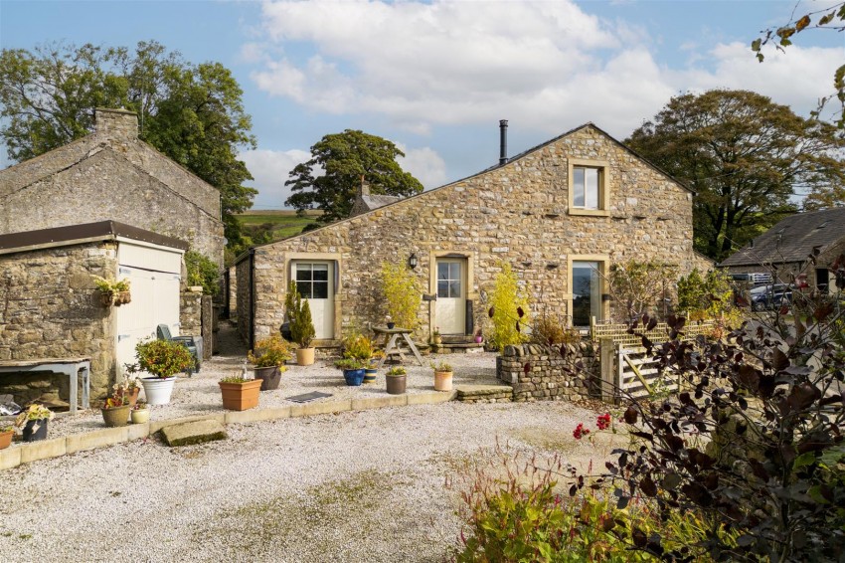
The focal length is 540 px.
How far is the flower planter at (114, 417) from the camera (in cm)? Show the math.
Edges: (101, 415), (130, 415)
Actual size ≈ 34.5 cm
Size in the image = 130 - 101 = 29 px
Depth = focal length * actual size / size in the image = 540 * 34.5 / 29 = 642.4 cm
